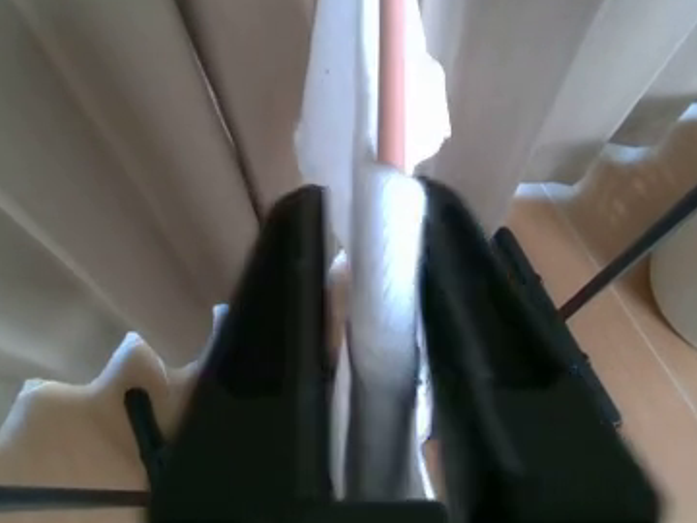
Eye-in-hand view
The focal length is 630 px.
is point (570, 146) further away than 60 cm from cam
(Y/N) Y.
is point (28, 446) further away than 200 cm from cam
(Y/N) N.
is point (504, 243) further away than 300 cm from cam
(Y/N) N.
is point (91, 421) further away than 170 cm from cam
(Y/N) N.
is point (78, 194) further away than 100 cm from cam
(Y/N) N.
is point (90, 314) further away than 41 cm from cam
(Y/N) Y.
